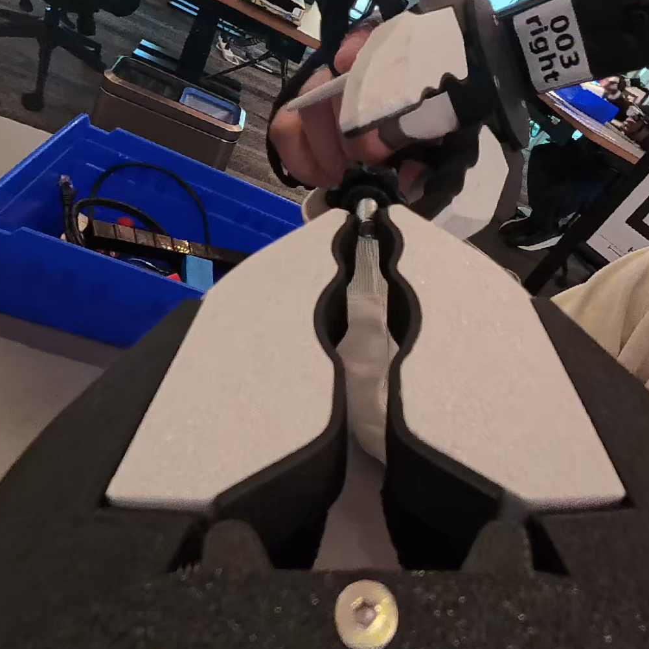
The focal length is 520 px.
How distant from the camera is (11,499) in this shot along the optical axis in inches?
2.78

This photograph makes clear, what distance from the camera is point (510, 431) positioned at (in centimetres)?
7.1

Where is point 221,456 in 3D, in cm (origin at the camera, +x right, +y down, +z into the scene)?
(-1.2, 1.6, 7.2)

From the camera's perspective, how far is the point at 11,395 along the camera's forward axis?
0.425 meters

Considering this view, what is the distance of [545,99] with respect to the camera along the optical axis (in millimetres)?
2104

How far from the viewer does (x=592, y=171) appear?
8.212 feet

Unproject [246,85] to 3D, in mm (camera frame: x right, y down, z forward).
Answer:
(-448, -1469, 3021)

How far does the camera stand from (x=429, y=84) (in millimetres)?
156

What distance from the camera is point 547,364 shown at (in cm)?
8.0

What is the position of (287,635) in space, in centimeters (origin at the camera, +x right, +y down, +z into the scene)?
(-0.3, 2.7, 5.3)

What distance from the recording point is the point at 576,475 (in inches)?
2.60

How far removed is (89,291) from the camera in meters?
0.438
